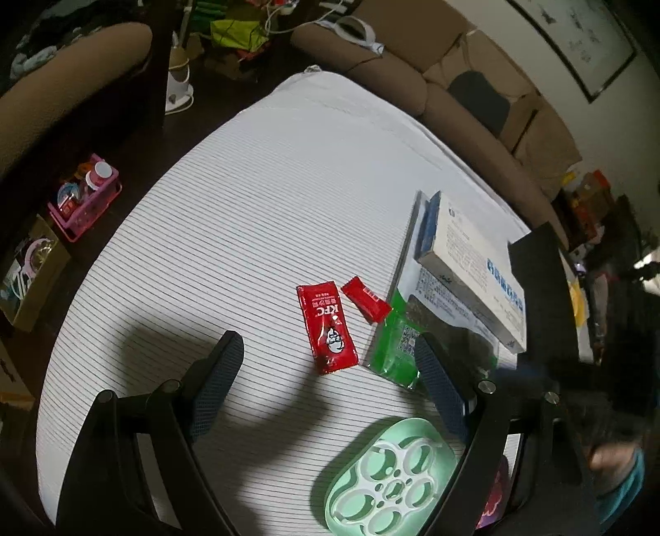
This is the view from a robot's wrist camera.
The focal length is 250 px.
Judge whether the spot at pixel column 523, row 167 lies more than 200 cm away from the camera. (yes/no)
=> No.
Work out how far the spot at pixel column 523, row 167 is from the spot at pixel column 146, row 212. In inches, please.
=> 69.9 in.
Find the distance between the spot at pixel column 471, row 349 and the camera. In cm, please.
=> 27.1 cm.
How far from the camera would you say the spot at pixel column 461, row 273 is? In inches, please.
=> 10.8 in.
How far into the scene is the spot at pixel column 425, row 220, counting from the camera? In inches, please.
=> 12.9 in.
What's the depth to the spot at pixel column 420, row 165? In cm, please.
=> 40.1 cm.
